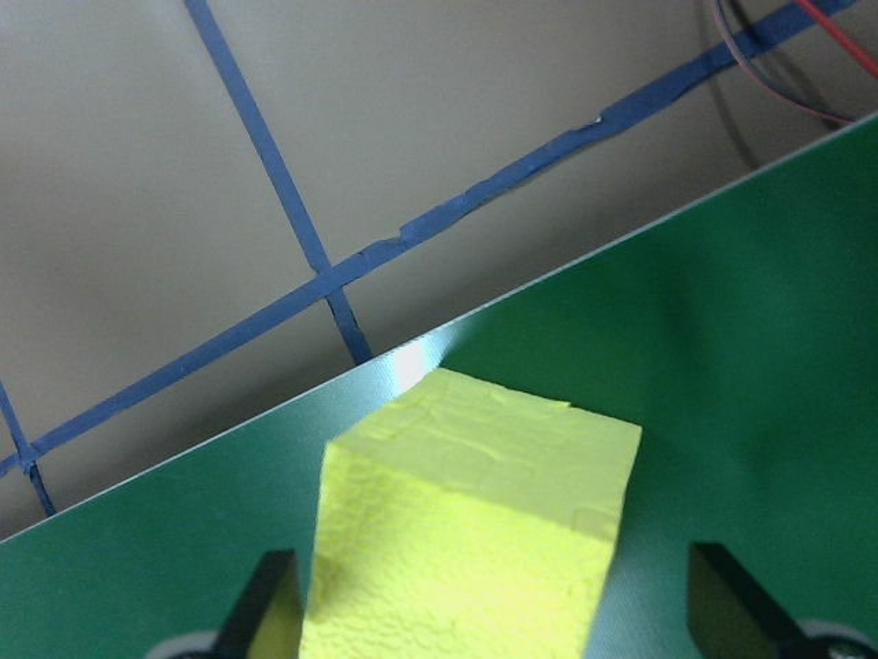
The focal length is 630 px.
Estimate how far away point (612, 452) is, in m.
0.154
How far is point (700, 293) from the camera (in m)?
0.159
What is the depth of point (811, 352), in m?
0.152
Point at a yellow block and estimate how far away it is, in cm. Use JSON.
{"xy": [471, 497], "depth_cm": 12.5}
